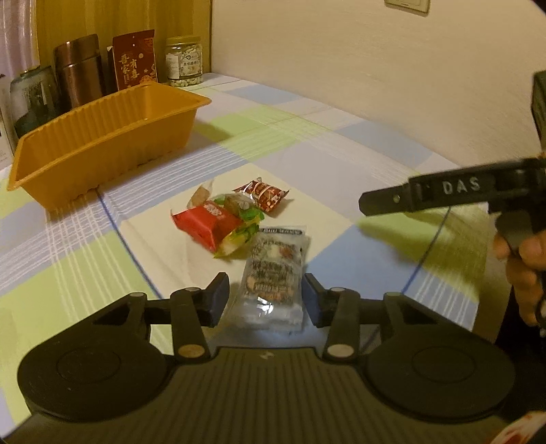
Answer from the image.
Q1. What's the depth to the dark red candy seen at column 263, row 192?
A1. 0.241 metres from the camera.

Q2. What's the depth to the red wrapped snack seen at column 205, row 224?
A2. 0.183 metres from the camera.

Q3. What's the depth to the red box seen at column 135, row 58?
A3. 0.446 metres from the camera.

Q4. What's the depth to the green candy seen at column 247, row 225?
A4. 0.198 metres from the camera.

